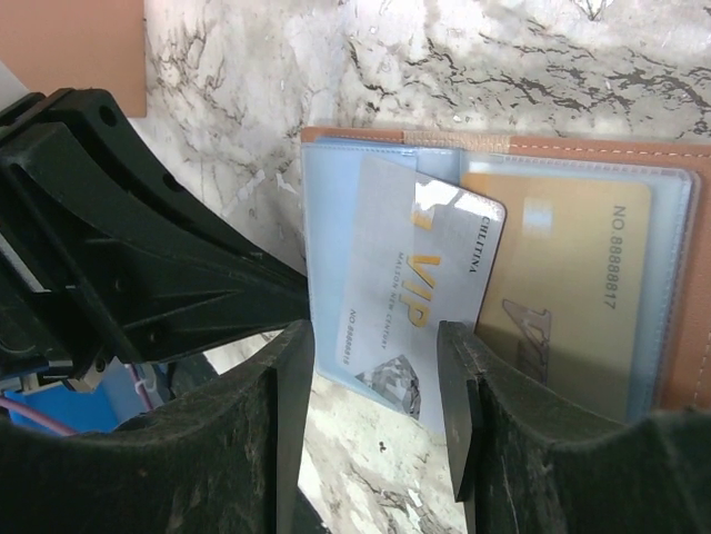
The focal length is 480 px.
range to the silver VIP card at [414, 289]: 0.16 m.
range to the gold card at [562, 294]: 0.12 m.
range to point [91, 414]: 0.74 m.
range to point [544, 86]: 0.12 m.
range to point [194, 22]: 0.28 m.
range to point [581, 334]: 0.12 m.
